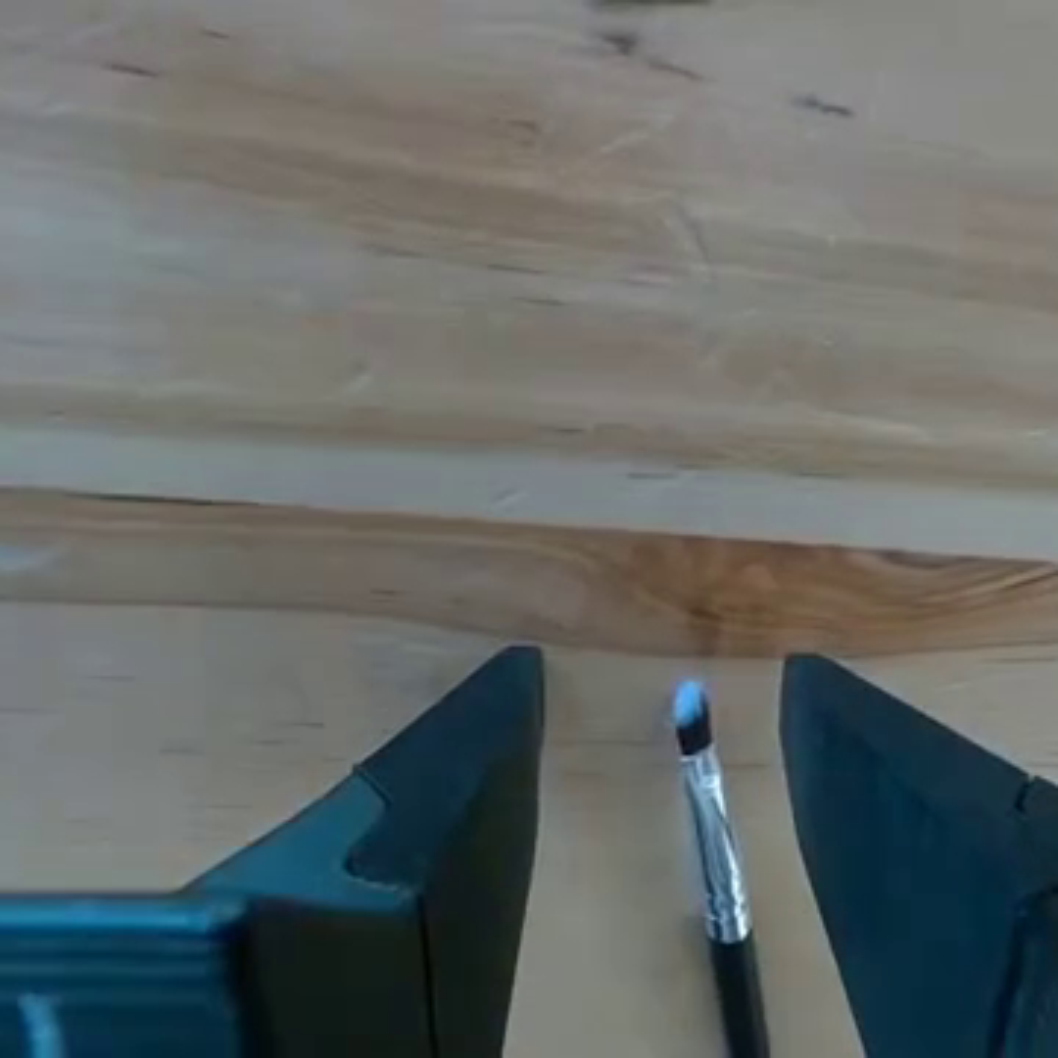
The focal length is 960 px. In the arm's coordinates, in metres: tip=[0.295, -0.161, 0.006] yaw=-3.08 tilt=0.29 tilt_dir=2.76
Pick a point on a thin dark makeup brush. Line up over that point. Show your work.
Thin dark makeup brush: at (706, 853)
Going straight down, the gripper lands at: (658, 673)
Error right in the picture ≈ 0.007 m
Error up in the picture ≈ -0.029 m
Picture right, in the arm's axes = (cos(yaw), sin(yaw)) = (cos(-3.08), sin(-3.08)) = (-0.998, -0.062)
Picture up, in the arm's axes = (-sin(yaw), cos(yaw)) = (0.062, -0.998)
Move = error right × picture right + error up × picture up = 0.007 × (-0.998, -0.062) + (-0.029) × (0.062, -0.998) = (-0.009, 0.029) m
New position = tip + move = (0.295, -0.161) + (-0.009, 0.029) = (0.286, -0.132) m
Distance to move = √((-0.009)² + 0.029²) = 0.030 m
Already lined up (within 0.02 m)? 0.030 ≥ 0.02, so no
